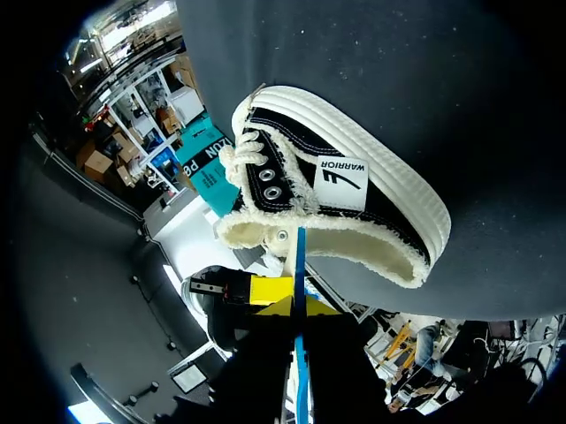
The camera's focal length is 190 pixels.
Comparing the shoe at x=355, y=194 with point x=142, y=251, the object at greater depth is point x=142, y=251.
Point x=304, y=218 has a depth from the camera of 4.1in.
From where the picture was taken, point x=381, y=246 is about 5.6in away.
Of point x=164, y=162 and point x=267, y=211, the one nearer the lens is point x=267, y=211.
